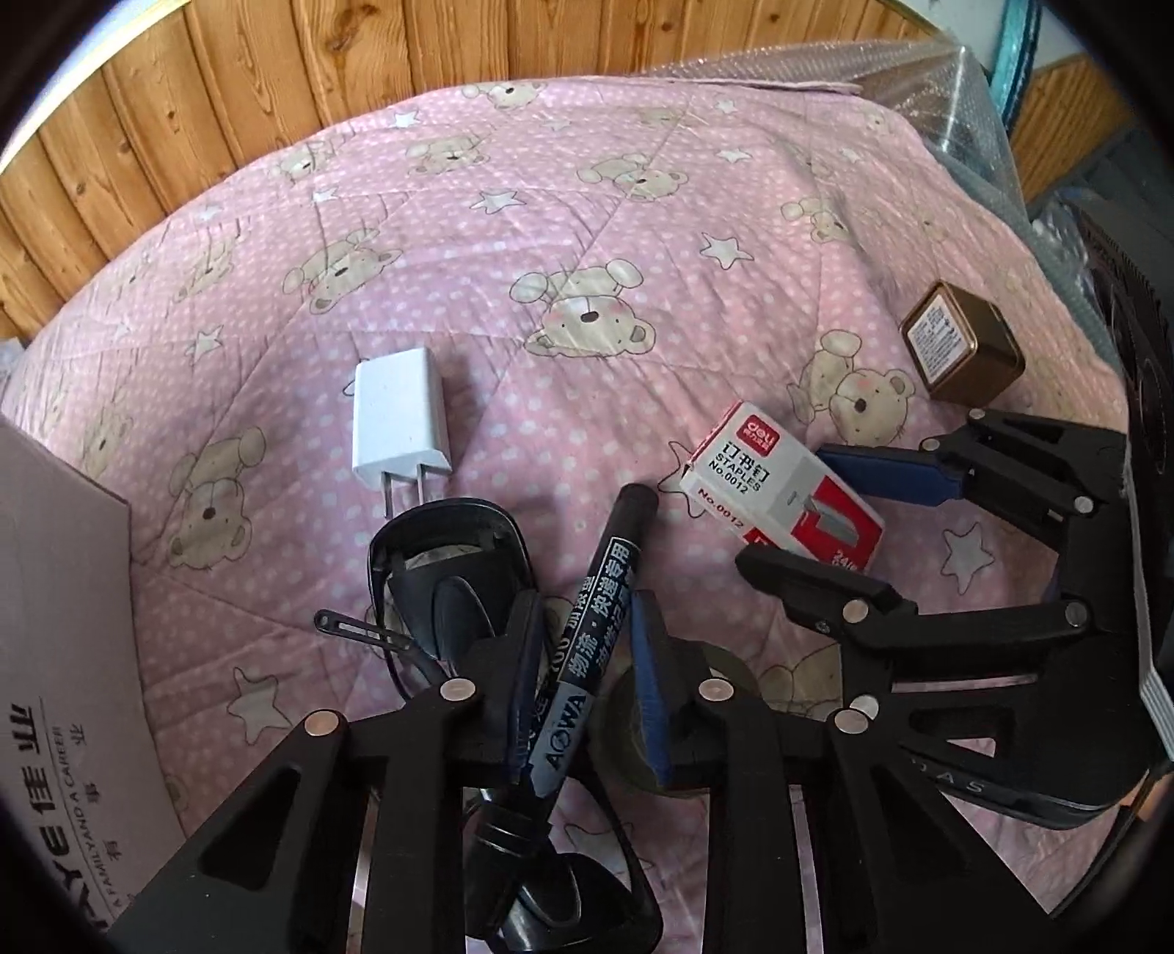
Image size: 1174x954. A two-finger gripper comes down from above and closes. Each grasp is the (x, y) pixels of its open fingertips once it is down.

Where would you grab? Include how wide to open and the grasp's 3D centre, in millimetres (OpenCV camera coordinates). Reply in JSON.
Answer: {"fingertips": [[338, 446], [480, 419]], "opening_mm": 53, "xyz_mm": [-61, -19, 149]}

